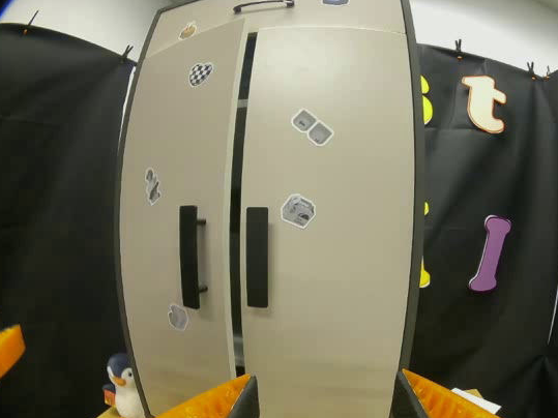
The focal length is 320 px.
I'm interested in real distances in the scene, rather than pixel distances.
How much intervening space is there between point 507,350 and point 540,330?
0.529ft

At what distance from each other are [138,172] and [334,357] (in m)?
0.47

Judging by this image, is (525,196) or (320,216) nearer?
(320,216)

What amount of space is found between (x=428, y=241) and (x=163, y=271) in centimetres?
75.2

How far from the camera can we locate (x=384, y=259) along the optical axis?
40.3cm

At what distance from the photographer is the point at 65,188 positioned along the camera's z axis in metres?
0.90

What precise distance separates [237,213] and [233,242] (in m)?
0.05

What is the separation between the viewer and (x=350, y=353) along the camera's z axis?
397 mm

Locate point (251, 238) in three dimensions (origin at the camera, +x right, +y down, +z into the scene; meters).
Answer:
(-0.036, 0.042, 0.399)

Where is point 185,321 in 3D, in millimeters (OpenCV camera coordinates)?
(-155, 195, 458)

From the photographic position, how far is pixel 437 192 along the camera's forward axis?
34.74 inches

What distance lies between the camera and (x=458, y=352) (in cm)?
79.9

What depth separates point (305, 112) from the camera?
42.5 centimetres

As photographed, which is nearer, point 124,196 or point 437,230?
point 124,196

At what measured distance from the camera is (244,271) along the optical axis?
0.41 metres

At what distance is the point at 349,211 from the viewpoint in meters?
0.41

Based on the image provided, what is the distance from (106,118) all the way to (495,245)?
1.45 meters

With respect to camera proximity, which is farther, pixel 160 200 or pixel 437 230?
pixel 437 230

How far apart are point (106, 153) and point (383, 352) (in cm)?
110.4

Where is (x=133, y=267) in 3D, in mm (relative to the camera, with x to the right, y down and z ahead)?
(-257, 100, 492)

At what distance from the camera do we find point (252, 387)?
0.406 ft
